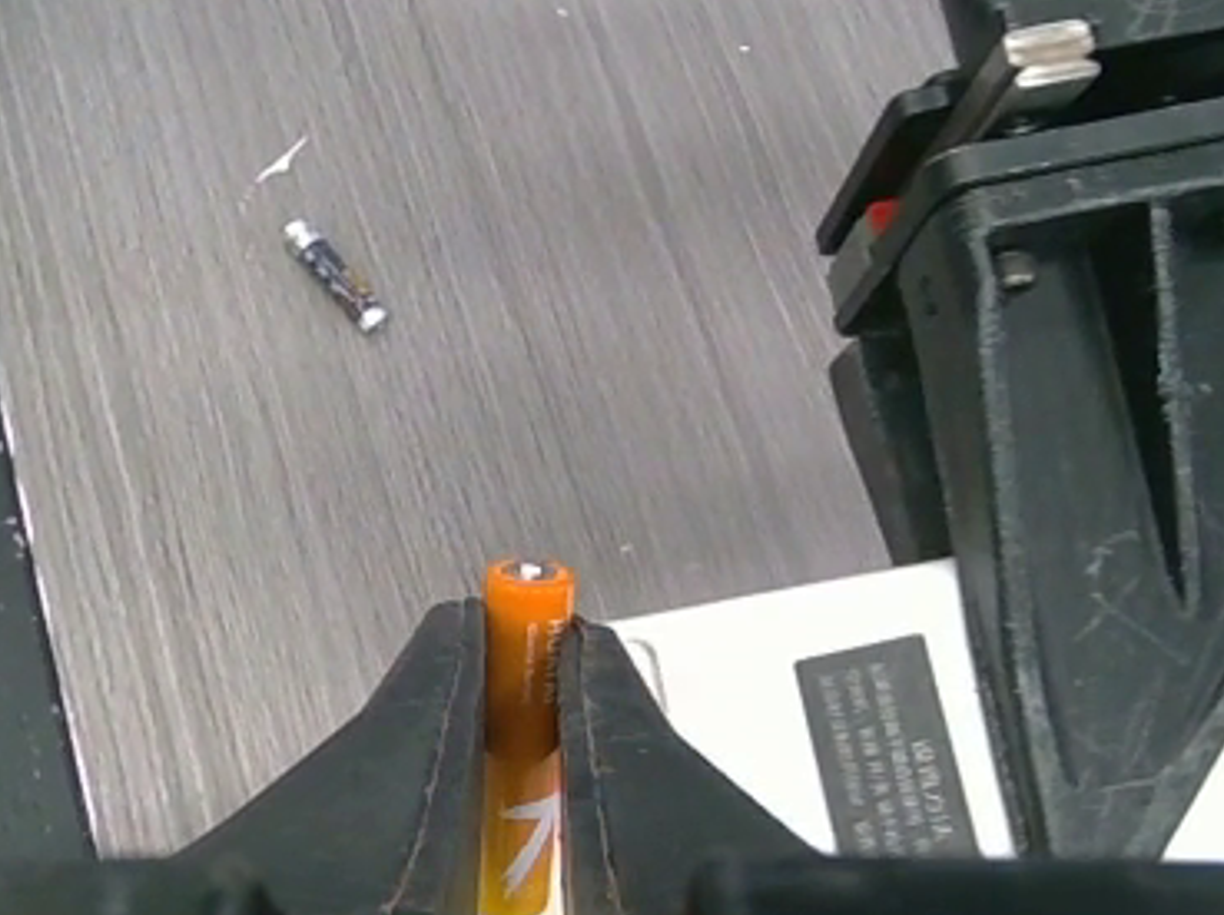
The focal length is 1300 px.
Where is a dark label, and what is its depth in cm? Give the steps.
Location: (897, 803)
Edges: (819, 774), (946, 745)
Size in the image = √((946 − 819)² + (774 − 745)²) = 130 px
True size ≈ 1.6 cm
Depth = focal length × true size ÷ size in the image = 1300 × 1.6 ÷ 130 = 16.0 cm
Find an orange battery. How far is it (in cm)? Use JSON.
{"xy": [529, 595], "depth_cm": 14.0}
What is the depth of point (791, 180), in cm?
48.1
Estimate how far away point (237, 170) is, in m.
0.42
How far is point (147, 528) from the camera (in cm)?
37.4
